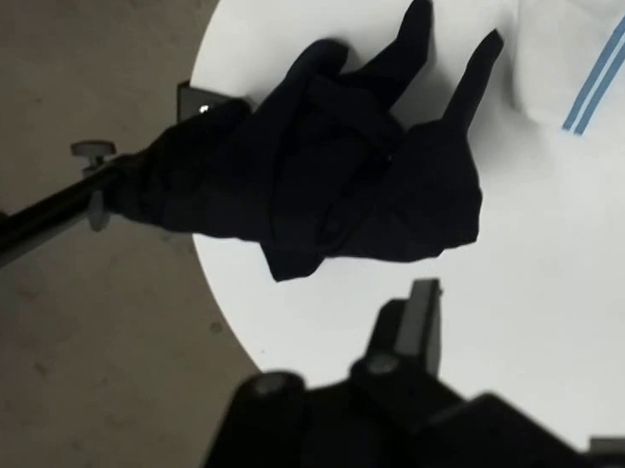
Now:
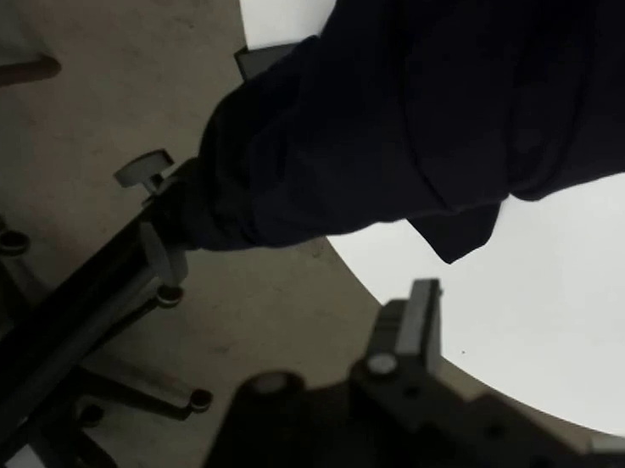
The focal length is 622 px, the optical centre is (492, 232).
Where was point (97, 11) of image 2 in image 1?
out of view
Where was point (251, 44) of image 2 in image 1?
[192, 82]
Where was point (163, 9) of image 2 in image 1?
out of view
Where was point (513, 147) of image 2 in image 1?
[324, 226]
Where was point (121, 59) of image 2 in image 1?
[53, 5]
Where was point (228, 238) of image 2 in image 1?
[139, 216]
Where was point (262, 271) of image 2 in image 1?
[106, 237]
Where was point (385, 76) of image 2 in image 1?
[271, 165]
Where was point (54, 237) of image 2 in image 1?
out of view
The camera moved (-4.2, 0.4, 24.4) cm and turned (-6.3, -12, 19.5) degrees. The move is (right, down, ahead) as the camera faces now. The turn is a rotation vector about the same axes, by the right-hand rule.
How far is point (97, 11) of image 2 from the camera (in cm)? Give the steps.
Same point in image 1: out of view, so can't triangulate
Estimated depth ≈ 139.7 cm
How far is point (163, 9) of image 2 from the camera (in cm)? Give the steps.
Same point in image 1: out of view, so can't triangulate
Estimated depth ≈ 138.0 cm
